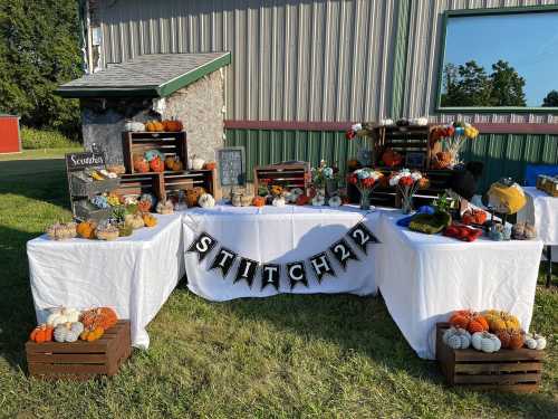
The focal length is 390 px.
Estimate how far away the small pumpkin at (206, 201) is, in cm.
487.9
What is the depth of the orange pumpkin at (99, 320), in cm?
335.5
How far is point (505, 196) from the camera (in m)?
3.646
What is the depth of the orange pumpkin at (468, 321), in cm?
322.3
